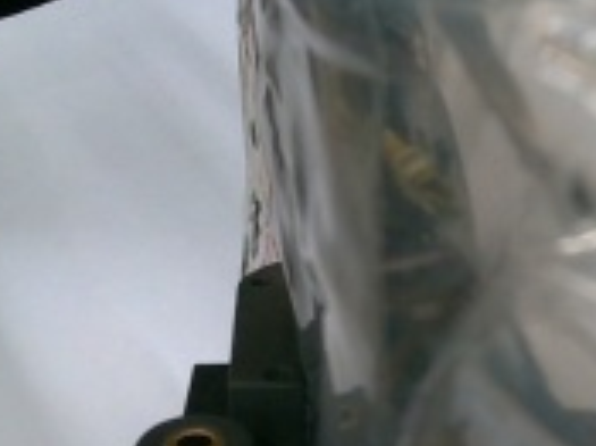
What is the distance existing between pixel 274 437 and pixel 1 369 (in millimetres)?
335

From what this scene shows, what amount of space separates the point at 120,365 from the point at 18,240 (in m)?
0.12

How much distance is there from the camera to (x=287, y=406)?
0.08 m

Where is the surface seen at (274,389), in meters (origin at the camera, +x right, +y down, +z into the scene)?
(-0.003, 0.018, 0.081)

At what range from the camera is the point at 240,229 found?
0.43 meters

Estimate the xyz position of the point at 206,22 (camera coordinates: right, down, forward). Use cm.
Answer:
(-7.0, -15.2, 57.3)

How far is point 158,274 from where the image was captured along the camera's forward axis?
0.41 metres

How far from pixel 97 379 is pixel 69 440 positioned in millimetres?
34

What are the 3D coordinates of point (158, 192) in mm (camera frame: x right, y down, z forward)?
(-85, -18, 454)

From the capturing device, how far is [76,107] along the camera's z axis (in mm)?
511

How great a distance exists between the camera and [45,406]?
358 mm

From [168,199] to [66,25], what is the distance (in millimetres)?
213

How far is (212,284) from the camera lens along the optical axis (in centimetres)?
40.5

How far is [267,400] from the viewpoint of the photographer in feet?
0.26

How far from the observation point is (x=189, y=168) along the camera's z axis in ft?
1.53

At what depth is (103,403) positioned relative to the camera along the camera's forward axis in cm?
35.9
